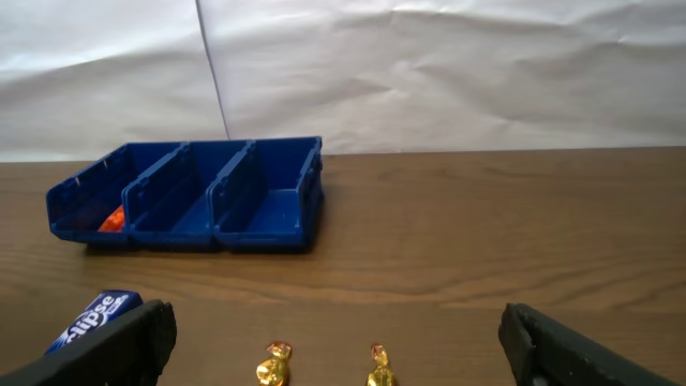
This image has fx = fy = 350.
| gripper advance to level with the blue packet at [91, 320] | 13.5 centimeters |
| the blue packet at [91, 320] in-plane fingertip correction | Left 21.7 centimeters, down 16.1 centimeters |
